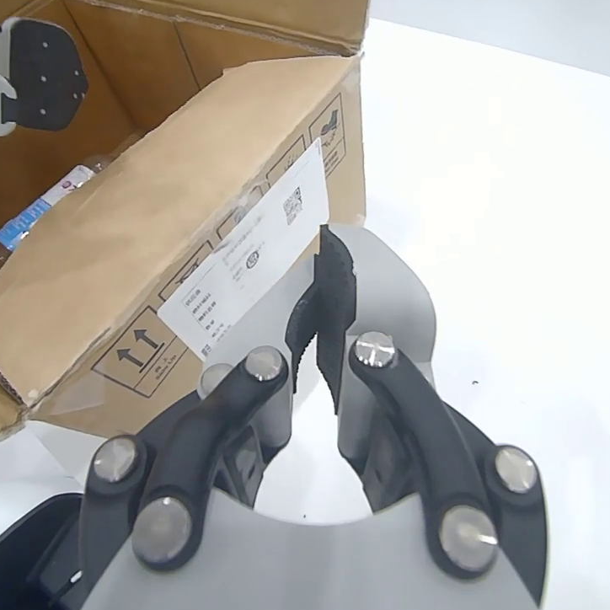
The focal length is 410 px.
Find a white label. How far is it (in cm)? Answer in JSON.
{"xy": [259, 252], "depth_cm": 22.6}
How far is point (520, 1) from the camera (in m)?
1.53
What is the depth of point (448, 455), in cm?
6.6
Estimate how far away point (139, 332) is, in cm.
17.4
